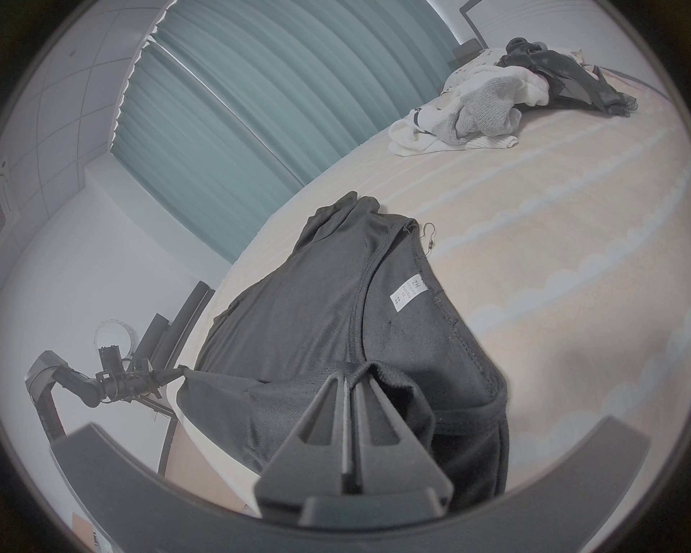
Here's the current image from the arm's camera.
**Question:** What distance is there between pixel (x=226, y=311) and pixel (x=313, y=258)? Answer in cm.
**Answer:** 33.3

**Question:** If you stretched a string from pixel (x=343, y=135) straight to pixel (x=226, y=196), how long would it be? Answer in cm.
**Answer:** 134.9

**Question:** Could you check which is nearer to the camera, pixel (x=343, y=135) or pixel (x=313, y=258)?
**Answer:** pixel (x=313, y=258)

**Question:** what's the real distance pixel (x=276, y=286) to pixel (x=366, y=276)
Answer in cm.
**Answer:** 20.8

